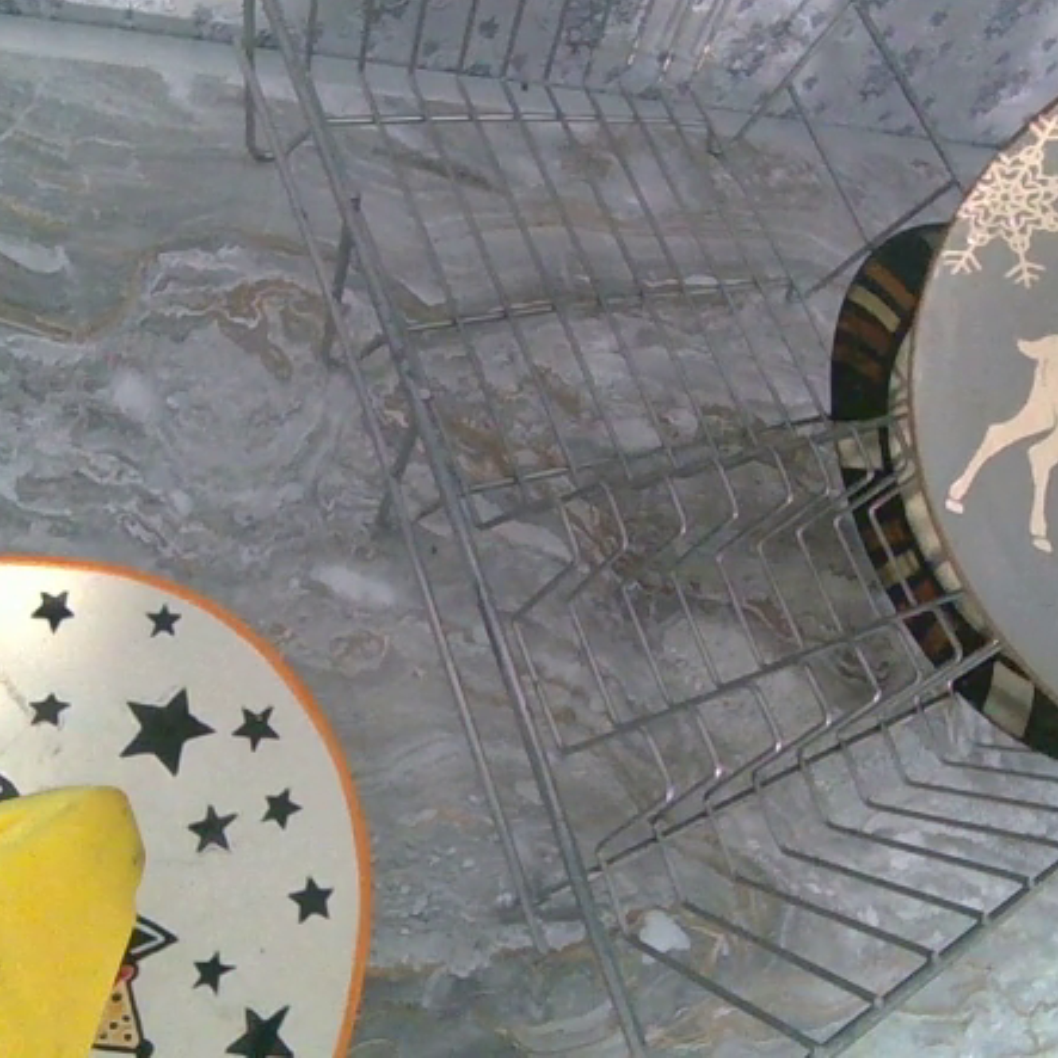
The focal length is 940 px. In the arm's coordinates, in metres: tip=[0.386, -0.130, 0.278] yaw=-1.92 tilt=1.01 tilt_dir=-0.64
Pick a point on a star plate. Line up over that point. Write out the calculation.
Star plate: pixel (175, 748)
Spot straight below the gripper: (270, 942)
Error right in the image ≈ -0.039 m
Error up in the image ≈ 0.056 m
Image right, in the arm's axes = (cos(yaw), sin(yaw)) = (cos(-1.92), sin(-1.92)) = (-0.342, -0.940)
Image up, in the arm's axes = (-sin(yaw), cos(yaw)) = (0.940, -0.342)
Move = error right × image right + error up × image up = -0.039 × (-0.342, -0.940) + 0.056 × (0.940, -0.342) = (0.066, 0.018) m
Goal = tip + move = (0.386, -0.130) + (0.066, 0.018) = (0.452, -0.112) m
Distance to move = √(0.066² + 0.018²) = 0.068 m
Lined up before moving (within 0.02 m)? 0.068 ≥ 0.02, so no
